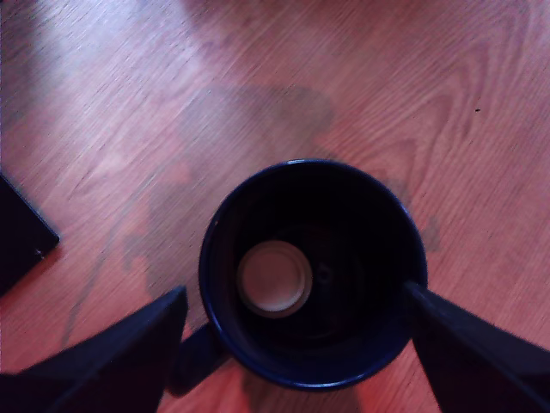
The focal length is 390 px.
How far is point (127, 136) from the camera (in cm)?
26.0
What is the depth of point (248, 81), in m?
0.265
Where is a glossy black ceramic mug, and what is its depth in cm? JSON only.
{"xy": [357, 237], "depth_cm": 20.1}
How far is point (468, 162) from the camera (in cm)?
24.1
